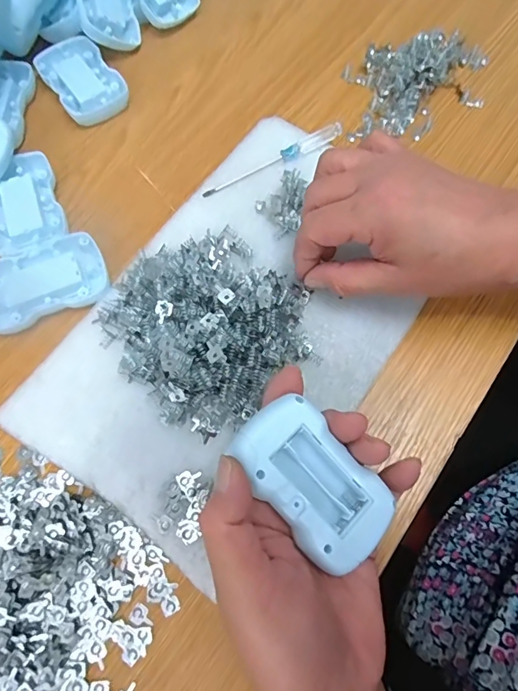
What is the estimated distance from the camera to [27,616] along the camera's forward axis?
240 mm

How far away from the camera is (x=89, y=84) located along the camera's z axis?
0.374 m

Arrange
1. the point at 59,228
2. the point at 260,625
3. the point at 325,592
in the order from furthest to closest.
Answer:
the point at 59,228 > the point at 325,592 > the point at 260,625

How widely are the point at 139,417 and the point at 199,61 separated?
1.077 ft

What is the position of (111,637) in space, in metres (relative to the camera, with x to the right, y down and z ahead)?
(-0.082, 0.161, 0.243)

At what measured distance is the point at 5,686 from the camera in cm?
23.2

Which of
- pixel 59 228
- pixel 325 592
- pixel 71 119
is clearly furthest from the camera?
pixel 71 119

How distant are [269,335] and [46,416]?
14.9 centimetres

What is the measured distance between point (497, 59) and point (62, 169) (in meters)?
0.397

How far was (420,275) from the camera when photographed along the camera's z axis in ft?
0.807

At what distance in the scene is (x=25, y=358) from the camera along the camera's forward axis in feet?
0.978

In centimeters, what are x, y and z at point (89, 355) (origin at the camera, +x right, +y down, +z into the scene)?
(-11.2, 0.7, 29.0)

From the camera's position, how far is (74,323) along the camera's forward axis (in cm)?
30.2

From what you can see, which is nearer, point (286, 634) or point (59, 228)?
point (286, 634)

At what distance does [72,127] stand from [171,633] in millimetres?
384

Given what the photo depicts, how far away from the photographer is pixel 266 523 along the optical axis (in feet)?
0.715

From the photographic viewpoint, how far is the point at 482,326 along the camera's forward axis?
307 mm

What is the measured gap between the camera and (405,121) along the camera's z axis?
366mm

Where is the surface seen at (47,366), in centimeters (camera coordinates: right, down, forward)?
(-14.0, 1.4, 29.1)

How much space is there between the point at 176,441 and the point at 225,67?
1.103 ft

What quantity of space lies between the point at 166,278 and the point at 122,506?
0.146 meters

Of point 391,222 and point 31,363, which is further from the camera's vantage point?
point 31,363

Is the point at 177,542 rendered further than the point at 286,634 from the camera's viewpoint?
Yes
